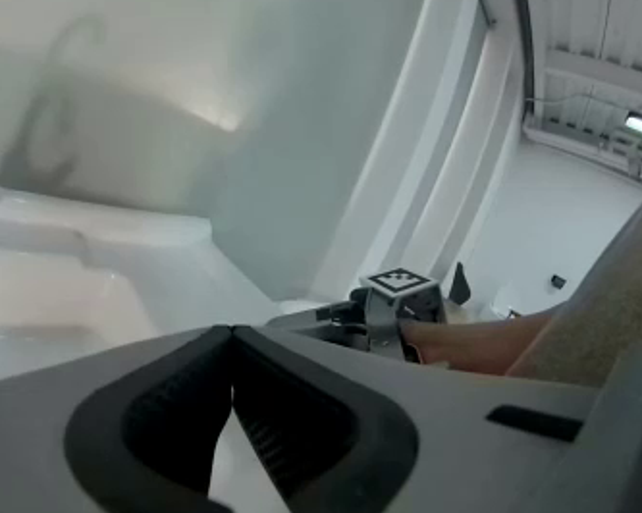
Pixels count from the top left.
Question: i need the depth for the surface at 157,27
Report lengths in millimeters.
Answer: 387

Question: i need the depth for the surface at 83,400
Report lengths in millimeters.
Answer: 54

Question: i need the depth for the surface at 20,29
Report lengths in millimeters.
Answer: 208

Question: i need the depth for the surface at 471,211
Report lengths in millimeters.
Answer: 2609

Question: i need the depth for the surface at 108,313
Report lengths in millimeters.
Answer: 358

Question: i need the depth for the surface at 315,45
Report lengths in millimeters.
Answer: 710

